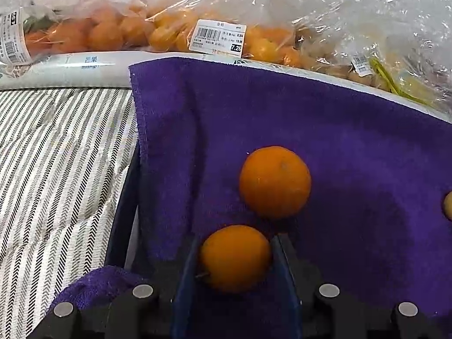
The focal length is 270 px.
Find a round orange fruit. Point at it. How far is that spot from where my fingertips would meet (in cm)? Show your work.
Where the fingertips would meet: pixel (234, 241), depth ≈ 13.1 cm
Round orange fruit: pixel (235, 255), depth ≈ 11.0 cm
Ahead = object depth - fingertip depth = 11.0 - 13.1 = -2.1 cm
Right of the fingertips ≈ 0.0 cm
Down from the fingertips ≈ 0.1 cm
Distance = √(ahead² + right² + down²) = √((-2.1)² + 0.0² + 0.1²) = 2.1 cm
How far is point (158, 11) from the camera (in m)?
0.258
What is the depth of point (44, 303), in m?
0.103
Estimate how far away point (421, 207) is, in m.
0.181
